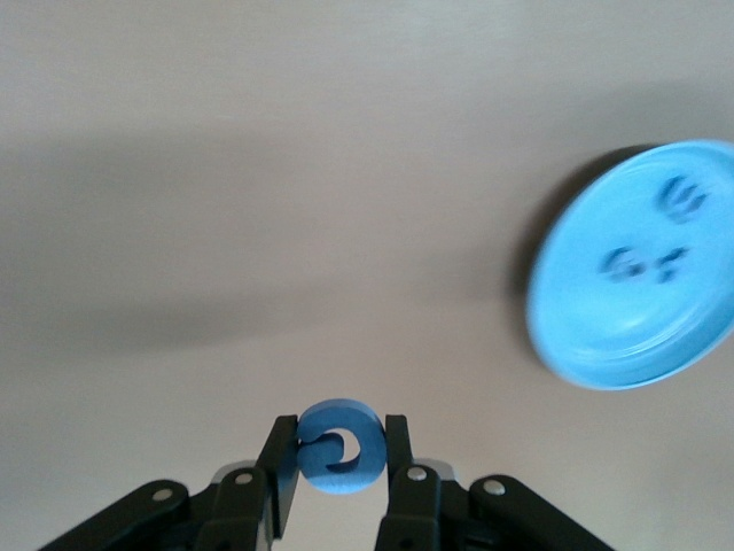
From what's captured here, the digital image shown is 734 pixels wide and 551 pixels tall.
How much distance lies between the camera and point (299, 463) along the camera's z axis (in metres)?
0.15

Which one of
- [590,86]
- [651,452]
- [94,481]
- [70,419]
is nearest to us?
[590,86]

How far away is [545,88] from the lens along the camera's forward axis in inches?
11.11

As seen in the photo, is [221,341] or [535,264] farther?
[535,264]

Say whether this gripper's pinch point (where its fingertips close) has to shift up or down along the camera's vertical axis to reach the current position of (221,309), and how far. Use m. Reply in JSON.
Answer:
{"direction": "up", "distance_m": 0.038}

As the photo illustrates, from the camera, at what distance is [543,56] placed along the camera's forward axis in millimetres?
275

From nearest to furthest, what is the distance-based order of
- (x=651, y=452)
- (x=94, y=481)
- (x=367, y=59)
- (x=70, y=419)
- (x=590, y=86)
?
(x=367, y=59) < (x=590, y=86) < (x=70, y=419) < (x=94, y=481) < (x=651, y=452)

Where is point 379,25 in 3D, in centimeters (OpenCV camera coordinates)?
(0.5, -14.4, 25.2)

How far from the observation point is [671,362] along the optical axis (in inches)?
14.48

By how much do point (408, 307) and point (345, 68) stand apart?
0.539 feet

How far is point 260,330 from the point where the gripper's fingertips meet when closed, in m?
0.16

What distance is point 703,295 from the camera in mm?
361

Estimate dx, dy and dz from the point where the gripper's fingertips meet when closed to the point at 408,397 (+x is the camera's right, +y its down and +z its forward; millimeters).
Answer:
(42, 37, 194)

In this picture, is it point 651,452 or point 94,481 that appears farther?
point 651,452

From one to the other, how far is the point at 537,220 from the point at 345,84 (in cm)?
16.3

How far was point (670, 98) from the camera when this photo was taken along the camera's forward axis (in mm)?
300

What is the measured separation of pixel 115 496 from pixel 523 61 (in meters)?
0.43

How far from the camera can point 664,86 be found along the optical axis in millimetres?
296

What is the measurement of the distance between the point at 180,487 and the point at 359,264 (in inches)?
8.19

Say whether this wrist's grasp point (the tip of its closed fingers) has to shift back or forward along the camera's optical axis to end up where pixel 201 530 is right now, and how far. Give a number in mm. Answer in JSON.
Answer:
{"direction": "back", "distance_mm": 74}

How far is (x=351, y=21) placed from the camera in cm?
24.9

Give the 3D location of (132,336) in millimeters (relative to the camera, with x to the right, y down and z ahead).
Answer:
(-160, 40, 297)

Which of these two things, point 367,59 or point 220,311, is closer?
point 367,59

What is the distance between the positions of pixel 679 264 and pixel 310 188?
0.29m

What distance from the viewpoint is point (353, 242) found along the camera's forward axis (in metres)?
0.30

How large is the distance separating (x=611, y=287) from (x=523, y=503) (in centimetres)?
29.2

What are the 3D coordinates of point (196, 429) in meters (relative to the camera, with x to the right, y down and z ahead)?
(-0.131, 0.115, 0.334)
